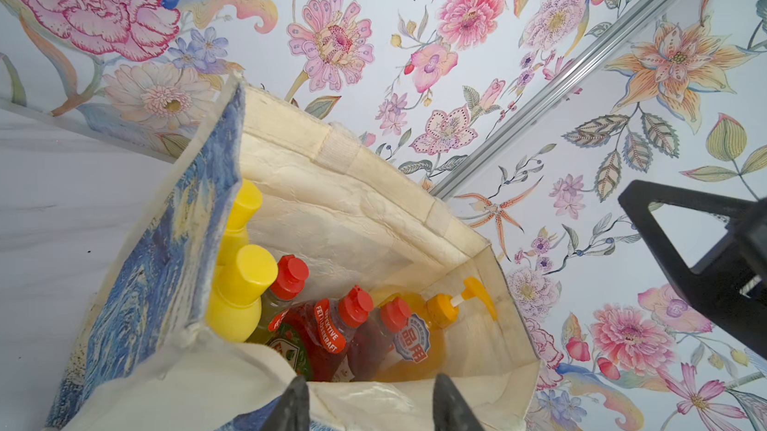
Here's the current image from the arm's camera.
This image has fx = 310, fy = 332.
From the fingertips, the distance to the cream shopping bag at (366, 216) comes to 9.1 inches.
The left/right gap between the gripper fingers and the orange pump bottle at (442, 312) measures 3.2 inches to the right.
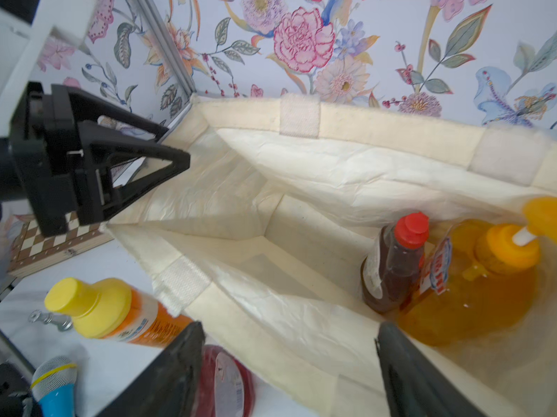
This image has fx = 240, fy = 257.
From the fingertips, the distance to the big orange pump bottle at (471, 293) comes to 7.6 inches.
